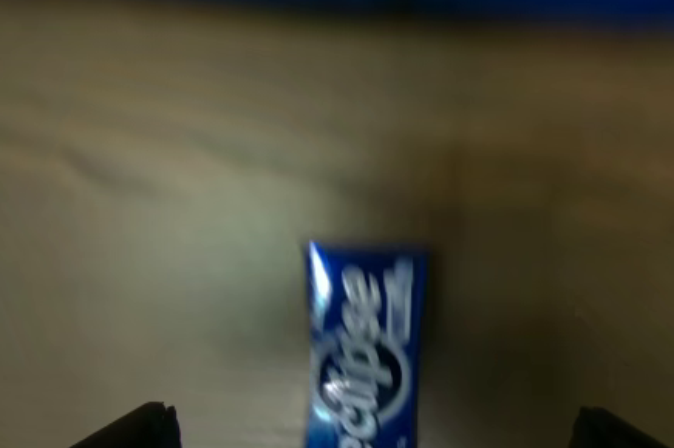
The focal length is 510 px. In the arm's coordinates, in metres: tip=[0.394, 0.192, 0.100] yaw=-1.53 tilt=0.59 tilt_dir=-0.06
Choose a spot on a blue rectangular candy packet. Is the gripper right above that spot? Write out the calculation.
Blue rectangular candy packet: pixel (364, 280)
Spot straight below the gripper: (387, 325)
Offset right in the image ≈ -0.009 m
Offset up in the image ≈ 0.017 m
Image right, in the arm's axes = (cos(yaw), sin(yaw)) = (cos(-1.53), sin(-1.53)) = (0.041, -0.999)
Image up, in the arm's axes = (-sin(yaw), cos(yaw)) = (0.999, 0.041)
Move = offset right * image right + offset up * image up = -0.009 * (0.041, -0.999) + 0.017 * (0.999, 0.041) = (0.017, 0.010) m
Goal = tip + move = (0.394, 0.192) + (0.017, 0.010) = (0.411, 0.202) m
Distance to move = sqrt(0.017^2 + 0.010^2) = 0.01972 m
Lined up (within 0.02 m)? 0.01972 < 0.02, so yes
